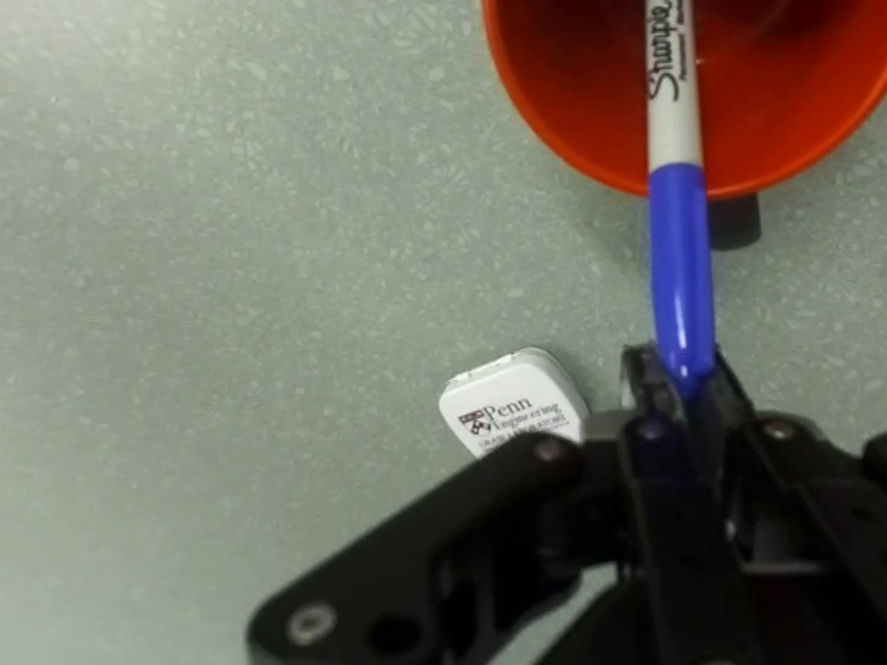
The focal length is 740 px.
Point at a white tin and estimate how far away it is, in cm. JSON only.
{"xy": [516, 405], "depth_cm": 32.3}
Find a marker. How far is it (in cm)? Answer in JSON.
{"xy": [676, 235], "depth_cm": 16.2}
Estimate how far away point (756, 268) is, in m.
0.279
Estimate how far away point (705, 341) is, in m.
0.157
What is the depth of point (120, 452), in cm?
42.9
